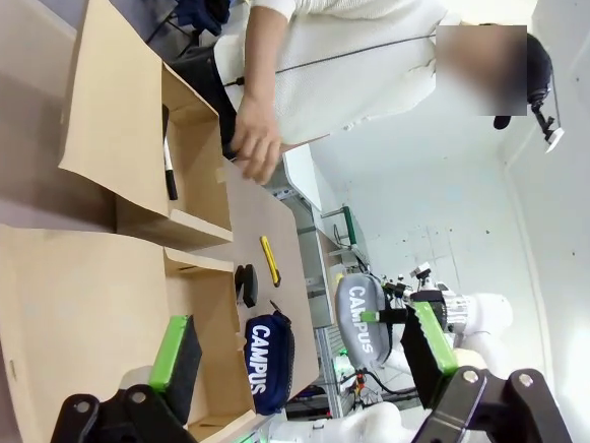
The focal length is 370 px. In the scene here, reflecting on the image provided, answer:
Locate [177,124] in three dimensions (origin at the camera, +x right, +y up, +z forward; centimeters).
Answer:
(-21.7, 17.9, 64.0)

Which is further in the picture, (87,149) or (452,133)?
(452,133)

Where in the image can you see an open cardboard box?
(81,309)

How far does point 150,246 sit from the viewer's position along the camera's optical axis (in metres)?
0.371

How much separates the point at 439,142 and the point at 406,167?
50.5 cm

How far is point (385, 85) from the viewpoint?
836 millimetres

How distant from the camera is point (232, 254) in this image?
76.5 cm

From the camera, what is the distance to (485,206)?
3548mm

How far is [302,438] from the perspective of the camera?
0.955 m

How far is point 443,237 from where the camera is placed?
3606 millimetres

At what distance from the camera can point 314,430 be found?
972 mm

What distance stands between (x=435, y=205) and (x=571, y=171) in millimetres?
1666

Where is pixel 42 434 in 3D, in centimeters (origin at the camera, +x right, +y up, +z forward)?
(-18.0, -15.3, 18.6)

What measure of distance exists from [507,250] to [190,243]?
362.0cm

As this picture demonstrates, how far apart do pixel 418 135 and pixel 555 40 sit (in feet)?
5.584

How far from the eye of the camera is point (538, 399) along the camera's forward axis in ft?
0.254

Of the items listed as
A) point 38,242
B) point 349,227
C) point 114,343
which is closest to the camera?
point 38,242

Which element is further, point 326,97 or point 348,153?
point 348,153
